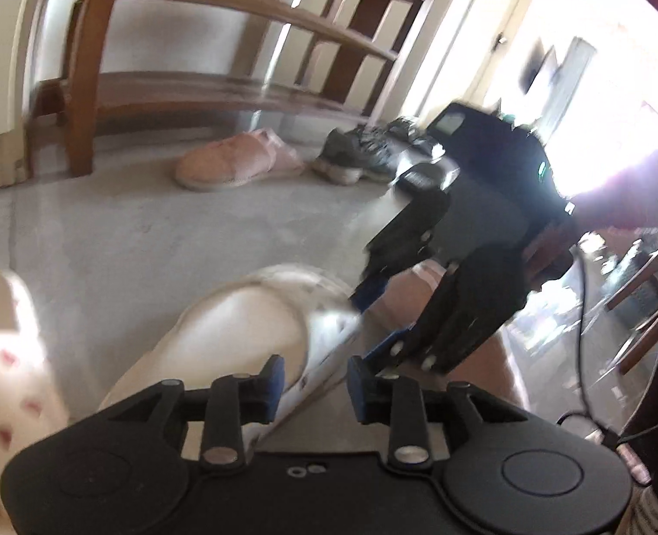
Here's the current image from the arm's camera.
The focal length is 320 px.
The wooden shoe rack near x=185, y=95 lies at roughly 43.8 centimeters from the camera.
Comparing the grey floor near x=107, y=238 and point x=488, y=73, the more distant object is point x=488, y=73.
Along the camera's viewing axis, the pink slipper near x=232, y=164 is 42.5 centimeters out.
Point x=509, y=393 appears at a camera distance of 24.6 centimeters.
